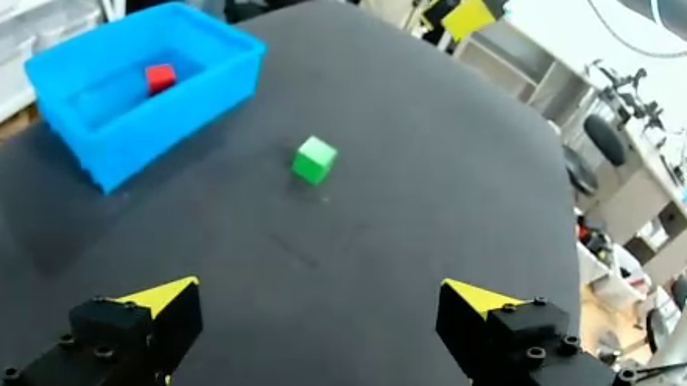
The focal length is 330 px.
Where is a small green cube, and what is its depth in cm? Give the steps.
Location: (313, 159)
Edge pixels: (302, 178), (325, 143)
Apparent span = √((325 − 302)² + (178 − 143)²) = 42 px
True span ≈ 4.1 cm
Depth = focal length × true span ÷ apparent span = 330 × 4.1 ÷ 42 = 32.2 cm
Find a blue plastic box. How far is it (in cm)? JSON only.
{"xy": [89, 81], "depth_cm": 31.4}
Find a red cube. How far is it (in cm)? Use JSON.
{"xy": [161, 77], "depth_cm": 32.1}
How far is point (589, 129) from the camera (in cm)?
122.5
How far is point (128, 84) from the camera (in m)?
0.34
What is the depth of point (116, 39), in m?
0.32
